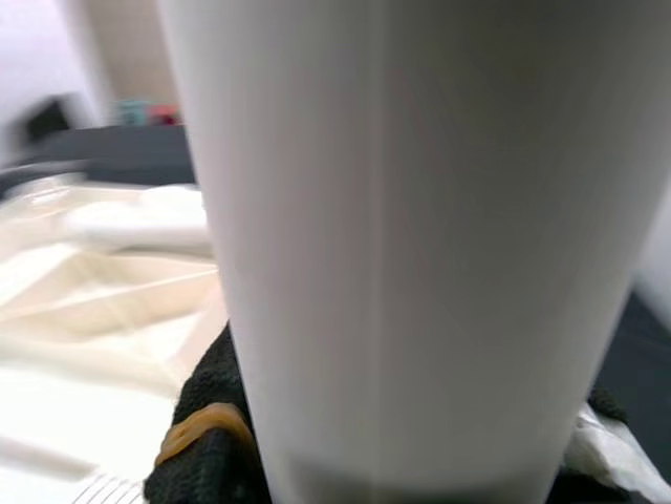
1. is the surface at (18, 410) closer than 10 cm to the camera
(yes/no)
no
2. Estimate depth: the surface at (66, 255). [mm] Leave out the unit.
322
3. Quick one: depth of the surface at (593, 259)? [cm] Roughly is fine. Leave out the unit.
5
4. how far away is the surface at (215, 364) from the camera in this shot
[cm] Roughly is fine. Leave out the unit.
7
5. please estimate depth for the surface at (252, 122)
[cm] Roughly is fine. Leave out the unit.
5
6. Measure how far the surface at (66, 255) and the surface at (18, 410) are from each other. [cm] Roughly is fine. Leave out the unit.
15
